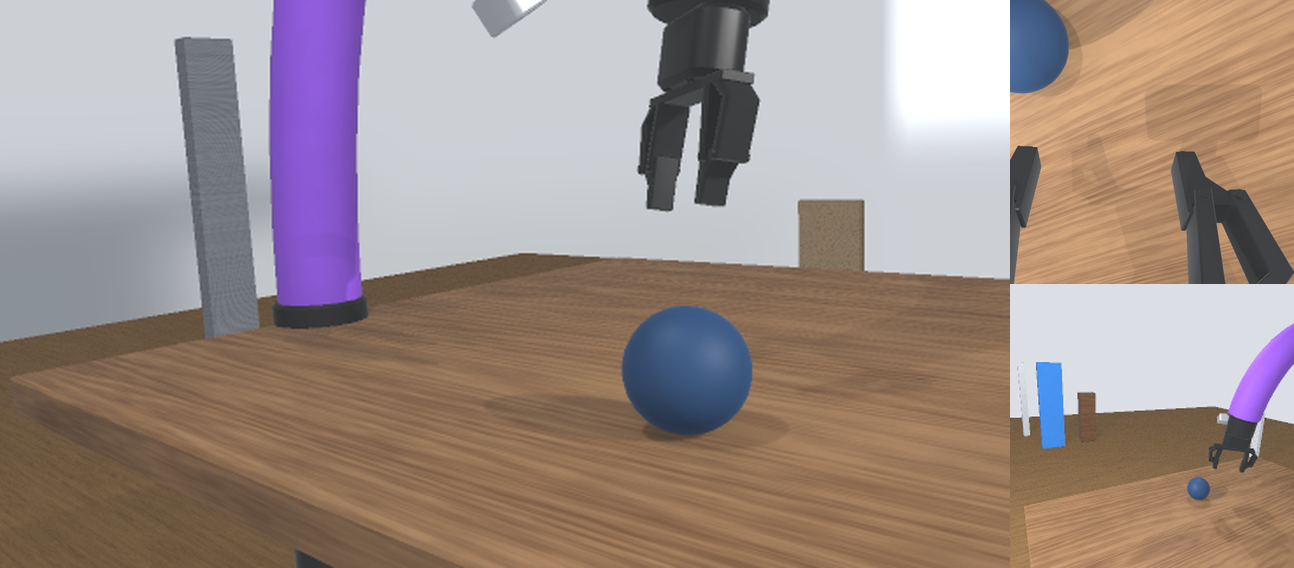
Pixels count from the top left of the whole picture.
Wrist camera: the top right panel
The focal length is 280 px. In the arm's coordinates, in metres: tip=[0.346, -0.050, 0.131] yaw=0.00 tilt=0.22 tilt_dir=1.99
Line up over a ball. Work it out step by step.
Ball: pixel (1015, 41)
Where the gripper would land: (1122, 76)
Offset right in the image ~ -0.058 m
Offset up in the image ~ 0.039 m
Image right, in the arm's axes = (cos(yaw), sin(yaw)) = (cos(0.00), sin(0.00)) = (1.000, 0.000)
Image up, in the arm's axes = (-sin(yaw), cos(yaw)) = (0.000, 1.000)
Move = offset right * image right + offset up * image up = -0.058 * (1.000, 0.000) + 0.039 * (0.000, 1.000) = (-0.058, 0.039) m
Target = tip + move = (0.346, -0.050) + (-0.058, 0.039) = (0.288, -0.011) m
Length of the move = sqrt((-0.058)**2 + 0.039**2) = 0.070 m
Lined up to begin with (within 0.02 m)? 0.070 >= 0.02, so no
